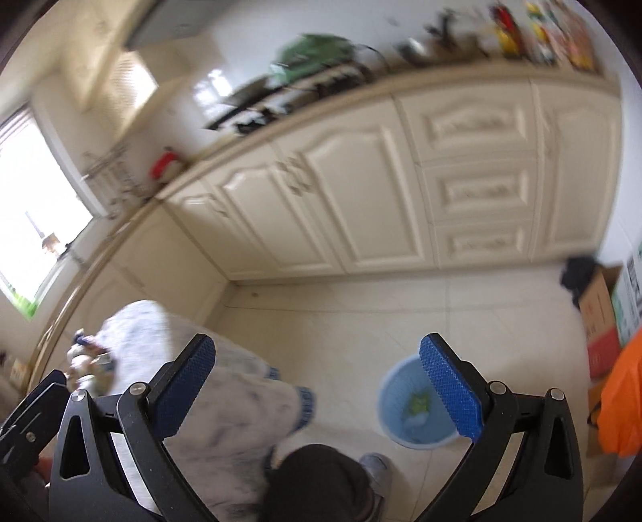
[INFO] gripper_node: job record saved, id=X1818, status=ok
[request] Which is the more distant of the spot at (161, 134) and the spot at (354, 90)? Return JSON.
[reply] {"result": "spot at (161, 134)"}
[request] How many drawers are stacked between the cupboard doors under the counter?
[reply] There are three drawers in the stack.
[request] i need the depth for the spot at (338, 297)
Answer in meters. Return JSON.
[reply] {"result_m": 1.16}
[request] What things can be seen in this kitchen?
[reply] There are cream cabinets, a countertop, a stove with a green item on it, a kettle, bottles, a window, a bucket, cardboard boxes and a patterned pale cloth.
[request] How far apart, point to point, are the spot at (219, 264) and the spot at (132, 151), in meters? Return JSON.
[reply] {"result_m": 1.19}
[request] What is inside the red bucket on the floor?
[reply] The bucket is blue, with something green inside.
[request] Estimate the camera's range to the bin at pixel (401, 406). Answer in meters. Return JSON.
[reply] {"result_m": 0.61}
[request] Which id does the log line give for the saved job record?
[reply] The job record's id is X1818.
